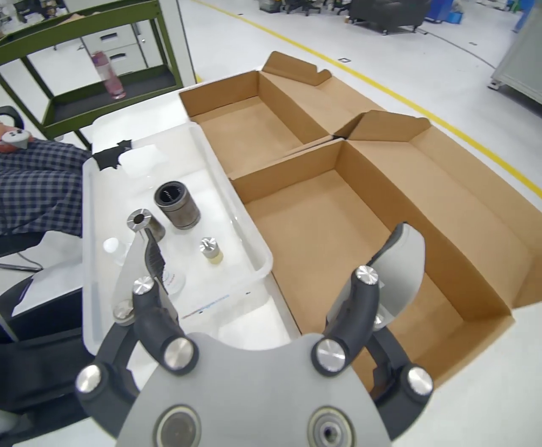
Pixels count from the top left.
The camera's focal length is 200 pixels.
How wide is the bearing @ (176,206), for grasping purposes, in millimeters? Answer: 49 millimeters
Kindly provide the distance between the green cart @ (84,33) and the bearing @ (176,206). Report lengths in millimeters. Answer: 916 millimeters
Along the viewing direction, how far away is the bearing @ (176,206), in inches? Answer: 11.8 inches
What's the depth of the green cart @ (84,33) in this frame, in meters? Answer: 0.653 meters
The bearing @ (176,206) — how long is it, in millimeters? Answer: 84 millimeters
